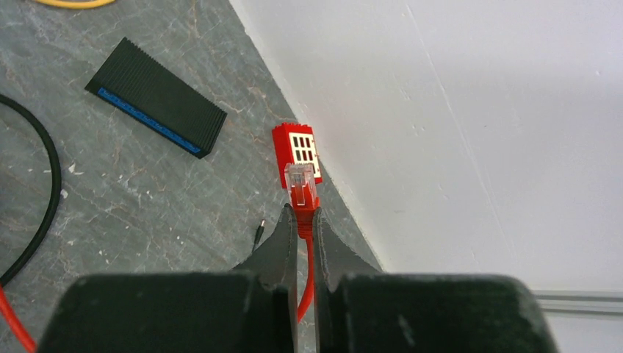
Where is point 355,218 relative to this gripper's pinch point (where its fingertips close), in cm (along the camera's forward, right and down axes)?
(47.8, 9.0, 6.2)

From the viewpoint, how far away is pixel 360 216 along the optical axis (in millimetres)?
629

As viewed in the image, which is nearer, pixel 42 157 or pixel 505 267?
pixel 42 157

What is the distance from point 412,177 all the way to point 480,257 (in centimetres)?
19.2

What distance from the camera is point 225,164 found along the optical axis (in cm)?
43.0

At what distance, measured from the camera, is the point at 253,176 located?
1.514 ft

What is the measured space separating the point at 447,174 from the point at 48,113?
515mm

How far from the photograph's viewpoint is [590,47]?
13.80 inches

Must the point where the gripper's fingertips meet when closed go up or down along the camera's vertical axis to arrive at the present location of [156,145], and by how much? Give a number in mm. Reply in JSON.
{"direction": "up", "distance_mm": 55}

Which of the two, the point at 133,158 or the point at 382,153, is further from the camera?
the point at 382,153

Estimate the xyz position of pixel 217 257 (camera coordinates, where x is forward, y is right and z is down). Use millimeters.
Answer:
(393, -114, 98)

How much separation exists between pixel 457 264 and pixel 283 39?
19.97 inches

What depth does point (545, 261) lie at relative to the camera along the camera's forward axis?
50.4cm

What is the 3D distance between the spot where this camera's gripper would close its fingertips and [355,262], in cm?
6.7

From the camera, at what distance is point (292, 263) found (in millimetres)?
83

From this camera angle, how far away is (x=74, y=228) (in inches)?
11.52

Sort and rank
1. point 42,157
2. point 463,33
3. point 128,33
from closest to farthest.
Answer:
point 42,157 < point 128,33 < point 463,33

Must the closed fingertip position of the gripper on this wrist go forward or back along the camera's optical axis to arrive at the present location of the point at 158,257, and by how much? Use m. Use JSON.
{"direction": "forward", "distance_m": 0.192}

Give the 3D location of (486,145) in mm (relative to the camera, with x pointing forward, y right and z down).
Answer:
(455, 255, -47)

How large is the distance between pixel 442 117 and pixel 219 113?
316 millimetres

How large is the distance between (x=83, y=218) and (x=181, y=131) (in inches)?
5.17

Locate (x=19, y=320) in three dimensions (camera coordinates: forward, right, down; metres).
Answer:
(0.254, -0.234, 0.115)

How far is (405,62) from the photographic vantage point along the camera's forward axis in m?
0.447

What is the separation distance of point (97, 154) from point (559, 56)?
52.3cm

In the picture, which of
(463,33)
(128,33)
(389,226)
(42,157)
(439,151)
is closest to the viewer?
(42,157)

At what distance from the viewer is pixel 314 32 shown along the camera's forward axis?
486 mm

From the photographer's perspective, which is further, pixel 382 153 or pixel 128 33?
pixel 382 153
